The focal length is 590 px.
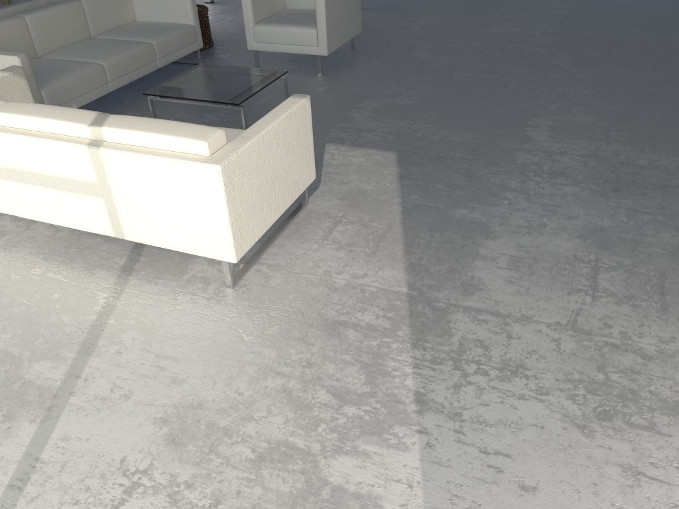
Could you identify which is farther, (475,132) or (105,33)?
(105,33)

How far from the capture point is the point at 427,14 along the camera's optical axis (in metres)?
6.51

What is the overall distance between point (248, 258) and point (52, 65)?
97.1 inches

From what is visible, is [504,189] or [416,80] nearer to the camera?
[504,189]

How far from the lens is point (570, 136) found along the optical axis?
12.0 feet

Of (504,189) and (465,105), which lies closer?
(504,189)

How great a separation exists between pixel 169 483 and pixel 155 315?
2.66 ft

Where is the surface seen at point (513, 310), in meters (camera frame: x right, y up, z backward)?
(0.69, -0.22, -2.32)

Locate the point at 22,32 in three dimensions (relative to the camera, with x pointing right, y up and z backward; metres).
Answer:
(-2.25, 1.58, -4.17)

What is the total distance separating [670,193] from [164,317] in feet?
8.38

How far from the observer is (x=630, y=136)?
3.62m

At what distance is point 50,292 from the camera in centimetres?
254

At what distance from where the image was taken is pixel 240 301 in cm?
244

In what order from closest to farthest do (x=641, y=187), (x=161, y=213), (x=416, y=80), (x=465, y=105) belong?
(x=161, y=213), (x=641, y=187), (x=465, y=105), (x=416, y=80)

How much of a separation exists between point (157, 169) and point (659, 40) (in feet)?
16.2

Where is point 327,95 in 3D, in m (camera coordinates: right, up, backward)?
(-0.09, 1.21, -4.47)

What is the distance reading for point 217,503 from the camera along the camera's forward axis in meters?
1.68

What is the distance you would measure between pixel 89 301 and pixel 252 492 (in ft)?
4.01

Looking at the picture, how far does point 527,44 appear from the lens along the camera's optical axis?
5.36 metres

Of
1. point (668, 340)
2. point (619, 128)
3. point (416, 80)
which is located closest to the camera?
point (668, 340)

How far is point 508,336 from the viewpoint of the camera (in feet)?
7.20

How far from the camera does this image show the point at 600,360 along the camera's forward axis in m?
2.08

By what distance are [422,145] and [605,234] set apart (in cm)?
129
